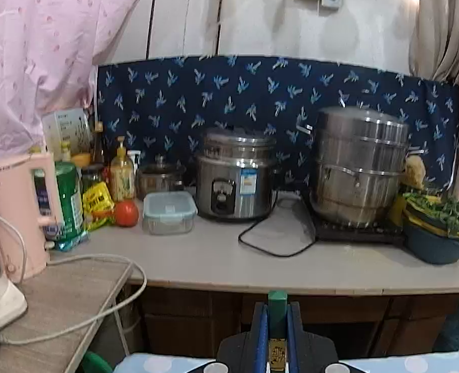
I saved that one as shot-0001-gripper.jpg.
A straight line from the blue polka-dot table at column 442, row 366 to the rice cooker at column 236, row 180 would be 68.3 centimetres long.
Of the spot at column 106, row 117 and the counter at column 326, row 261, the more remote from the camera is the spot at column 106, row 117.
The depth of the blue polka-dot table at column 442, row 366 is 38.5 centimetres.
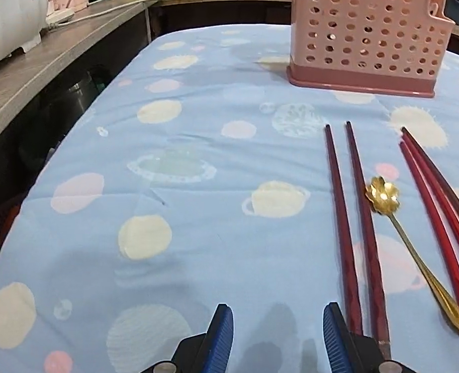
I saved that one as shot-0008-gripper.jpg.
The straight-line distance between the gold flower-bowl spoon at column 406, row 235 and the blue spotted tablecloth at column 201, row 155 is 16.0 centimetres.
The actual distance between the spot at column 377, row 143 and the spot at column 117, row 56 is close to 65.1 centimetres.
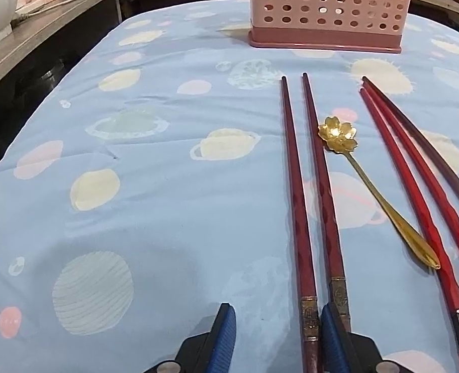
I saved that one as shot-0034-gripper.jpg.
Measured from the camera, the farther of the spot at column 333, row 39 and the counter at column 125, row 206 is the spot at column 333, row 39.
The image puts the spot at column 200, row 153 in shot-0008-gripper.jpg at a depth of 24.2 centimetres.
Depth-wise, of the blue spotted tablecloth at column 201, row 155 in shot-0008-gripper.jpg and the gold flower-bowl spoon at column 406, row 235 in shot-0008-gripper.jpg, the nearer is the gold flower-bowl spoon.
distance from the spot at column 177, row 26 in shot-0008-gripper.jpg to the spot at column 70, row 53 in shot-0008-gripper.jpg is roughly 58.0 centimetres
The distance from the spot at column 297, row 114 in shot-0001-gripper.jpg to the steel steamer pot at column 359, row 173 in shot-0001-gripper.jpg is 41.0 centimetres.
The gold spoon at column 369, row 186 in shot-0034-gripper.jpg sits 16.6 centimetres from the camera.
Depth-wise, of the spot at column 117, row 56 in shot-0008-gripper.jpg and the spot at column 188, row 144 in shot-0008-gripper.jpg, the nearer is the spot at column 188, row 144 in shot-0008-gripper.jpg.
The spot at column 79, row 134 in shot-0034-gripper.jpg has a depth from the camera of 23.0 centimetres.
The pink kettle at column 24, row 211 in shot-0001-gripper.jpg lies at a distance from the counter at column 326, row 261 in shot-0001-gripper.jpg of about 70.0 centimetres.
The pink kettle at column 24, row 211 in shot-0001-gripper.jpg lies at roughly 53.5 centimetres from the camera.
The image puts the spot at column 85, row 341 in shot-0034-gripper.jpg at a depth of 11.7 centimetres.
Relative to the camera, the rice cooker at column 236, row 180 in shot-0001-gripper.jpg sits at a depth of 86.5 centimetres.
